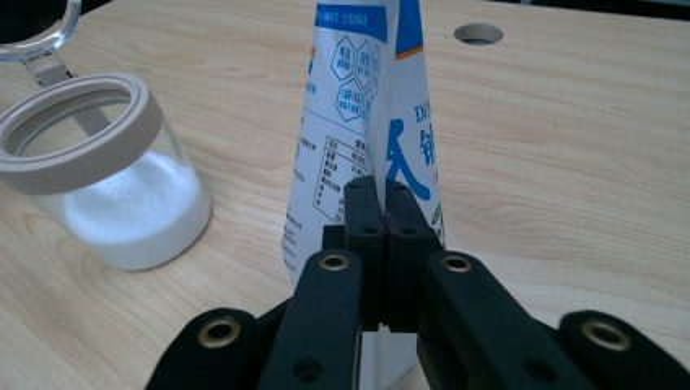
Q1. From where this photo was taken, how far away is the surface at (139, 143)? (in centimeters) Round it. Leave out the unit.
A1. 17

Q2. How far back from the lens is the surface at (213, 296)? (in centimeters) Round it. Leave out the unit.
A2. 20

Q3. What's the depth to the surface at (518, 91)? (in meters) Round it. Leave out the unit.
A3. 0.30

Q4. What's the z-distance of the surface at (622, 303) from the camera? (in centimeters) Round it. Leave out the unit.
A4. 18

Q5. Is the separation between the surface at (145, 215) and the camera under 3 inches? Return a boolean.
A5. False

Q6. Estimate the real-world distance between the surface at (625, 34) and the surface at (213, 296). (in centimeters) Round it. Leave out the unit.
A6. 43

